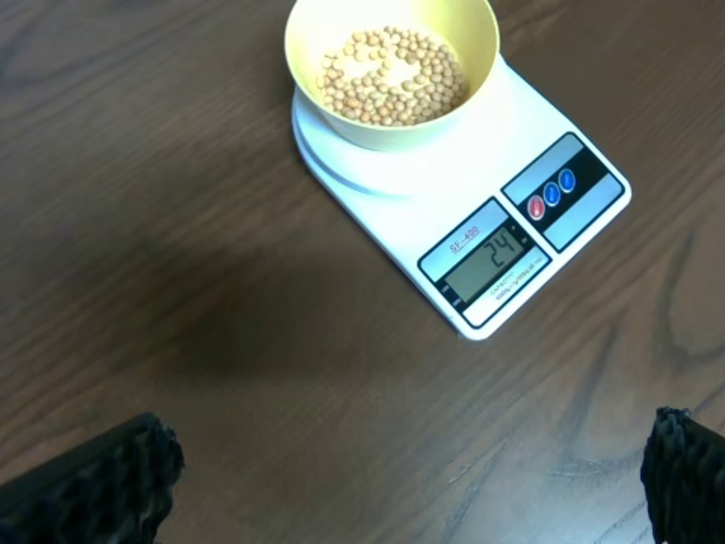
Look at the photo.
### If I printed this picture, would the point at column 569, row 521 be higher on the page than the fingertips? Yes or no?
no

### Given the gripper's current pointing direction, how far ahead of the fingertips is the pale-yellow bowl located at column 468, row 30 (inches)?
10.2 inches

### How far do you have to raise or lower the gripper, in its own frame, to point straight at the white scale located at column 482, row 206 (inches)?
down 1.0 inches

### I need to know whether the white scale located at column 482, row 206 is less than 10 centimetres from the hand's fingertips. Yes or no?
no

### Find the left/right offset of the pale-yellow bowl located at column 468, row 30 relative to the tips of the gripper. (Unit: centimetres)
right 3.3 centimetres

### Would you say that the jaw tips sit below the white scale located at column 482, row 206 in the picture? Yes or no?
yes

